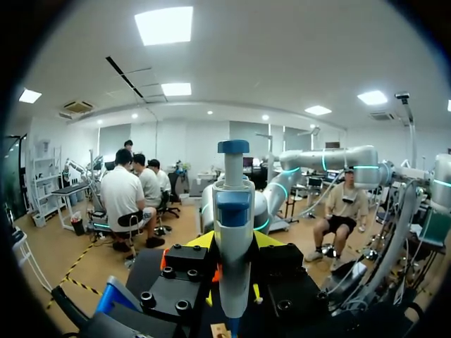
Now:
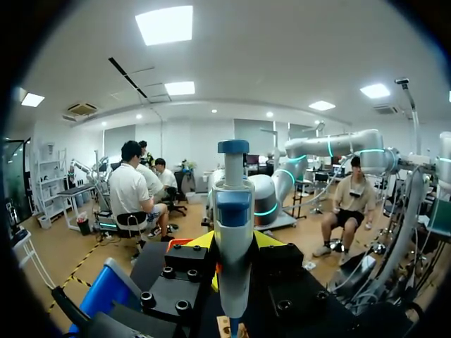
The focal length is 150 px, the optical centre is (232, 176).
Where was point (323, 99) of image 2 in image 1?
[320, 104]
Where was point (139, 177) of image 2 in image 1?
[134, 178]
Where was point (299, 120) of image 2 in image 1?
[294, 123]
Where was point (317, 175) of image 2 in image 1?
[311, 180]
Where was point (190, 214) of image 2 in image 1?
[183, 216]
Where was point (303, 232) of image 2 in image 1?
[295, 237]
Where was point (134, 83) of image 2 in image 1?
[130, 83]
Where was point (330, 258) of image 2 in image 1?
[321, 263]
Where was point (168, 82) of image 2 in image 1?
[165, 83]
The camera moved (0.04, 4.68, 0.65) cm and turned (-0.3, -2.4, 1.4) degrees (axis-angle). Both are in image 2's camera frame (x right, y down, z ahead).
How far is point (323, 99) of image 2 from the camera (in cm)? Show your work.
In image 1: (320, 104)
Lens distortion: too large to triangulate
Depth ≈ 297.6 cm
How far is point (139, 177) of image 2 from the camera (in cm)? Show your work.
In image 1: (134, 178)
Lens distortion: too large to triangulate
Depth ≈ 124.4 cm
